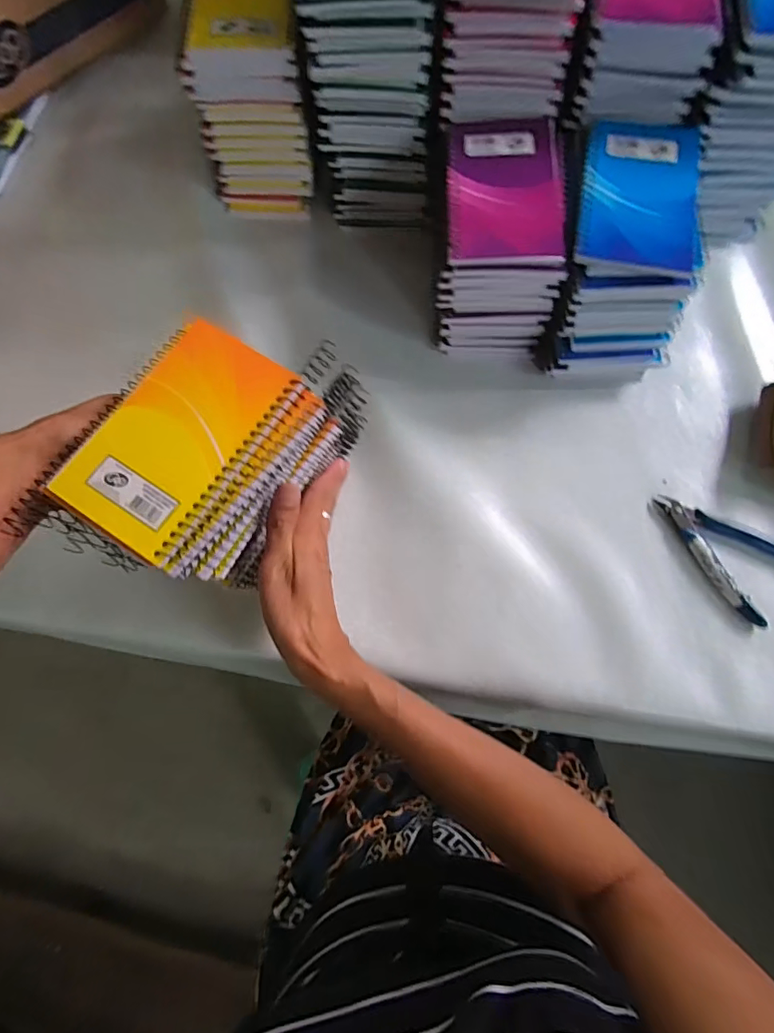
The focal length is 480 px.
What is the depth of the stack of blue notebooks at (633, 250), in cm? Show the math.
Edges: (647, 125), (613, 374)
True size ≈ 20.8 cm
Size in pixels = √((647 - 613)² + (374 - 125)²) = 251 px
Distance from the camera = focal length · true size / size in pixels = 480 · 20.8 / 251 = 39.8 cm
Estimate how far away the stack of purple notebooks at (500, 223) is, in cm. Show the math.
Edges: (509, 120), (494, 354)
True size ≈ 19.9 cm
Size in pixels = √((509 - 494)² + (354 - 120)²) = 234 px
Distance from the camera = focal length · true size / size in pixels = 480 · 19.9 / 234 = 40.8 cm
